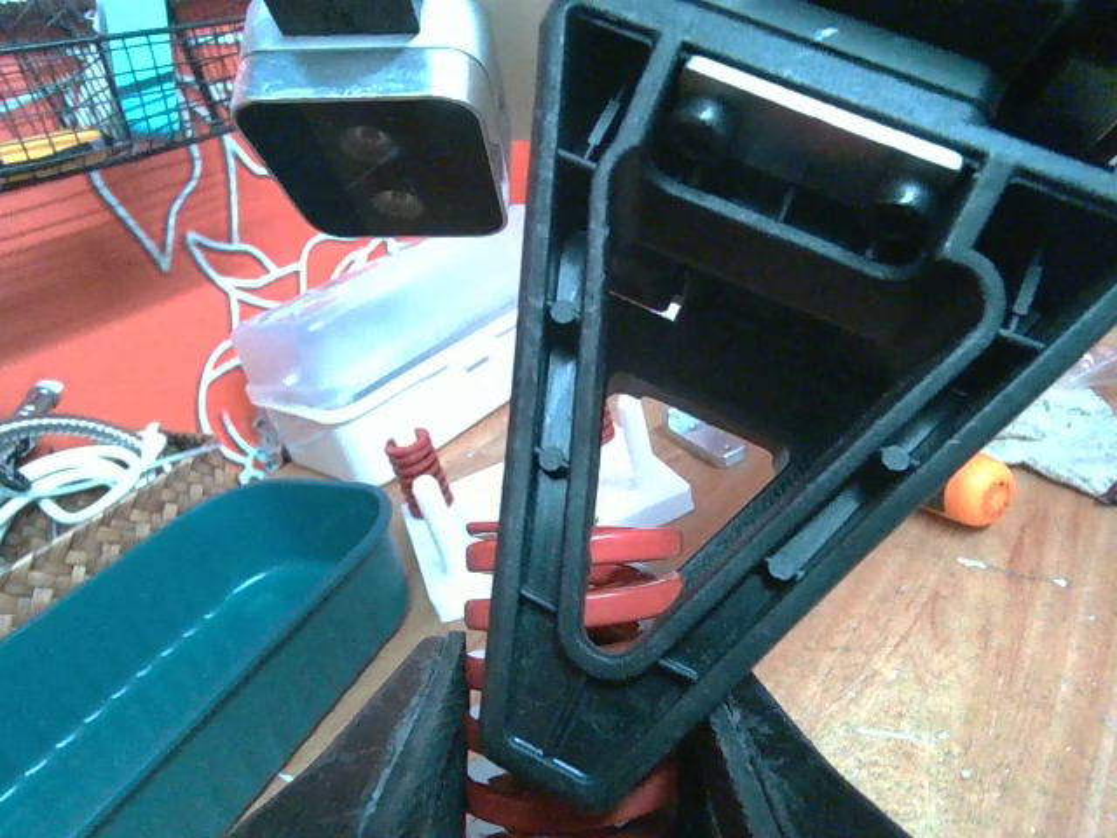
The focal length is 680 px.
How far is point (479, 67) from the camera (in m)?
0.105
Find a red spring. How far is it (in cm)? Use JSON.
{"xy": [412, 461], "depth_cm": 41.9}
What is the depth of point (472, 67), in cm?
10.3
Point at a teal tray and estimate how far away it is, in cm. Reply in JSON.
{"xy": [161, 693], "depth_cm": 36.5}
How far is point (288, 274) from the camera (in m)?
0.636
